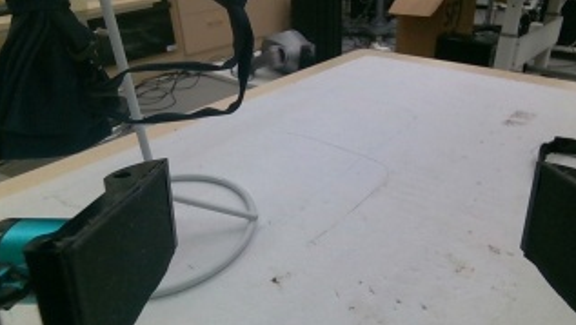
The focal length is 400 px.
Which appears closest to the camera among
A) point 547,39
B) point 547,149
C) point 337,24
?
point 547,149

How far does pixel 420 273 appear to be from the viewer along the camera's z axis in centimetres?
24.2

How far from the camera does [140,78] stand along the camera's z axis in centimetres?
263.3

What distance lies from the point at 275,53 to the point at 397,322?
2.346 metres

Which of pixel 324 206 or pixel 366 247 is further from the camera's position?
pixel 324 206

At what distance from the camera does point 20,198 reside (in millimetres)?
342

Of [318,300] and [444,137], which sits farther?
[444,137]

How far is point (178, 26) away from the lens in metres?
2.723

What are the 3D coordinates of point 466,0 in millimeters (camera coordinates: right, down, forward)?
(1034, -939, 2213)

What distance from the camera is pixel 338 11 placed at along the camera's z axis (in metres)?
1.462

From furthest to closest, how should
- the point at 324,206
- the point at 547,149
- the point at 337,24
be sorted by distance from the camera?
1. the point at 337,24
2. the point at 547,149
3. the point at 324,206

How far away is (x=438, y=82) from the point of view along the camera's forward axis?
1.805 feet

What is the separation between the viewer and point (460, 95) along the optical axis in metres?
0.504

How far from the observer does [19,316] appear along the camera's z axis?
23.4 cm

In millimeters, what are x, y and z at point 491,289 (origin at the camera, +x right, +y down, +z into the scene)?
(121, 75, 227)

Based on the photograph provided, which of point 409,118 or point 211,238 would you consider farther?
point 409,118

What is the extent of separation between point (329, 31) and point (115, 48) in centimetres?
135.3

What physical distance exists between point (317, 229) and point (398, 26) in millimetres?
2183

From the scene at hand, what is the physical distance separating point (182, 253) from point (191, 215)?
4.3 cm

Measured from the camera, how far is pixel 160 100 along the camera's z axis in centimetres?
234.3

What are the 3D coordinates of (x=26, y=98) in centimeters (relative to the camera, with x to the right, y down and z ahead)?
(-8.6, -2.1, 13.4)

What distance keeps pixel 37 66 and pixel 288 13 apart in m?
3.441

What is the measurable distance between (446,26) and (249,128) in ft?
6.815
